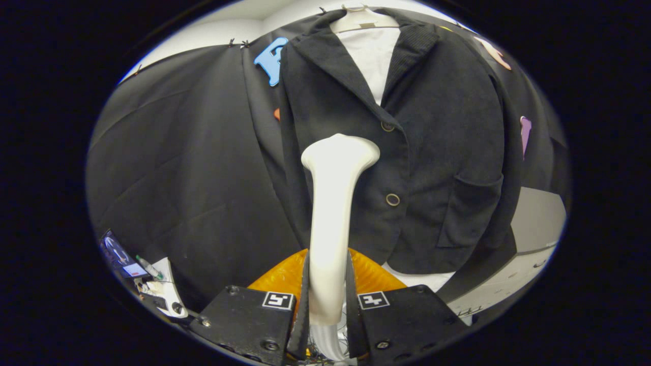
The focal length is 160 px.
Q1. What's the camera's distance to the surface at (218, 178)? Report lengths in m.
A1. 0.707 m

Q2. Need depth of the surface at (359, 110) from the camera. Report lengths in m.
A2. 0.206 m

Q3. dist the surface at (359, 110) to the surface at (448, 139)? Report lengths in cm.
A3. 13.5 cm

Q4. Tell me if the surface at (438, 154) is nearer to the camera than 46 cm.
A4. yep

